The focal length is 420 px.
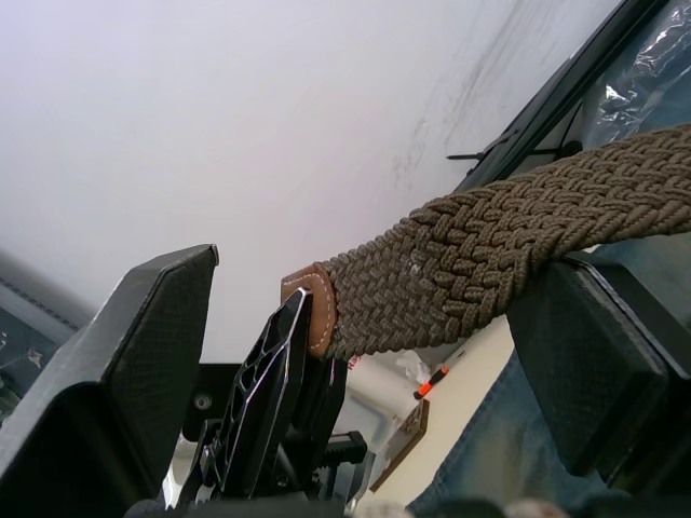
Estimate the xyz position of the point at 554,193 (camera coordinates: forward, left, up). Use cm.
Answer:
(7.4, -3.7, 1.1)

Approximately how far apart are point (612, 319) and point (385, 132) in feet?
2.204

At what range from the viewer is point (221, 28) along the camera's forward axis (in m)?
0.677

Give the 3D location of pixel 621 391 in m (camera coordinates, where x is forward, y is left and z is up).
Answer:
(0.061, -0.041, -0.020)

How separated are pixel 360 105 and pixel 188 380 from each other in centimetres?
66.8

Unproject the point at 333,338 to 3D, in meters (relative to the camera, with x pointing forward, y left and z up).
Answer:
(0.111, 0.003, -0.022)

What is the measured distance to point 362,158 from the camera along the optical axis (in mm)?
725

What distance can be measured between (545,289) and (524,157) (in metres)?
0.487

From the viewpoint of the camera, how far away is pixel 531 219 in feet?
0.242

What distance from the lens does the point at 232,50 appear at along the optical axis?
68.9 cm

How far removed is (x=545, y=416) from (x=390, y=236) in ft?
0.151

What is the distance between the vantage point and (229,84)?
0.713 metres

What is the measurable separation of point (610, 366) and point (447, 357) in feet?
2.267

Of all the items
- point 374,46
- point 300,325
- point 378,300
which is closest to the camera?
point 378,300

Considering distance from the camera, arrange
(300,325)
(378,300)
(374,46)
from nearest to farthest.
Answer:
(378,300) → (300,325) → (374,46)

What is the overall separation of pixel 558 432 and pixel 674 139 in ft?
0.182

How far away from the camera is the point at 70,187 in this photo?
83.4 centimetres

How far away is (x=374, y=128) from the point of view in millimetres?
702

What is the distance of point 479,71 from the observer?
0.629 m

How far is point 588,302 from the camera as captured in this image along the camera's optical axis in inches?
2.61

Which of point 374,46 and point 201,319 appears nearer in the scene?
point 201,319

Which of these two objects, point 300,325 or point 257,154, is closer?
point 300,325

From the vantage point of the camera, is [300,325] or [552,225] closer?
[552,225]
